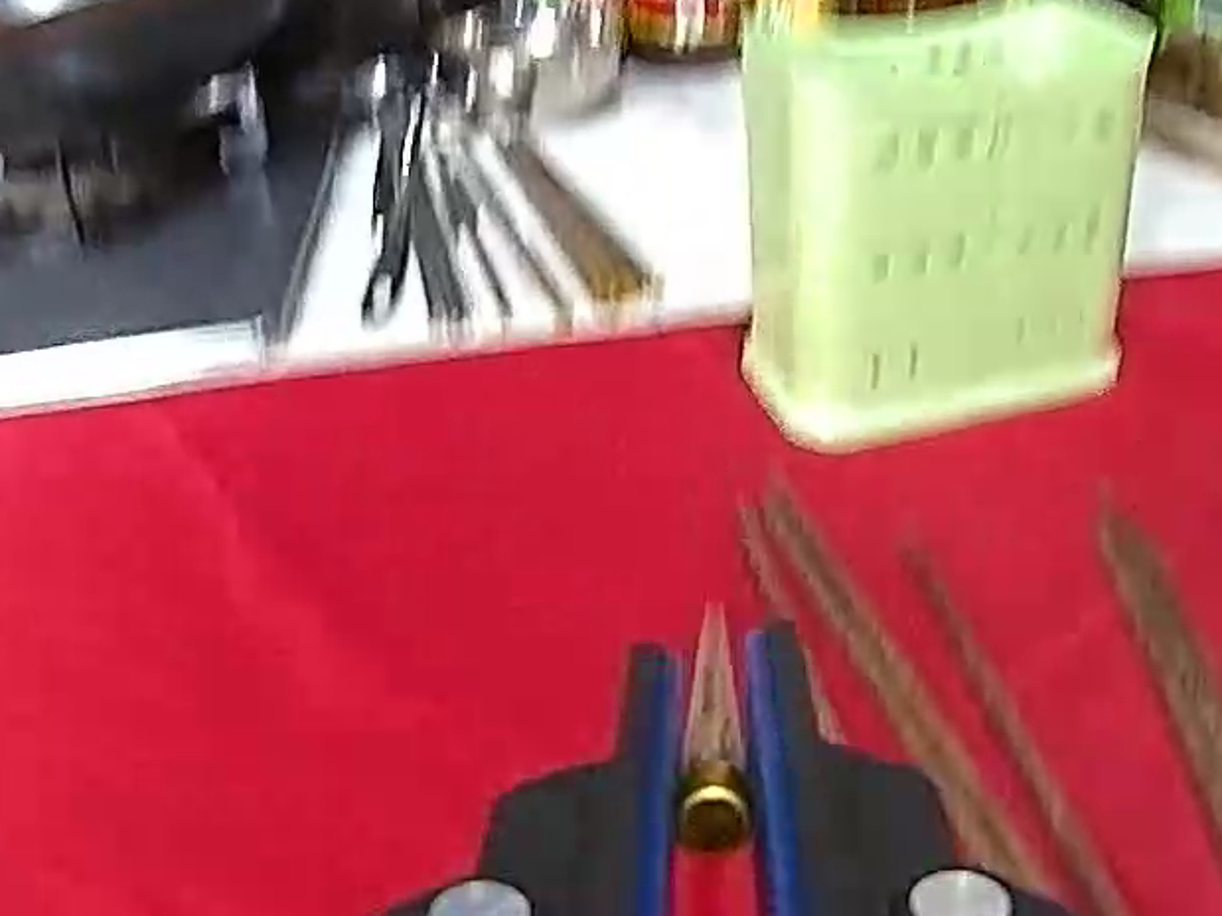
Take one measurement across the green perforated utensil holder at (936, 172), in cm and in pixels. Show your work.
True span: about 15.9 cm
Edges: (947, 17), (950, 426)
Span in pixels = sqrt((950 - 947)^2 + (426 - 17)^2) = 409 px
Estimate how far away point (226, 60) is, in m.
0.62
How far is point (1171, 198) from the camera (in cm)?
63.0
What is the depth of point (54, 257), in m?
0.60
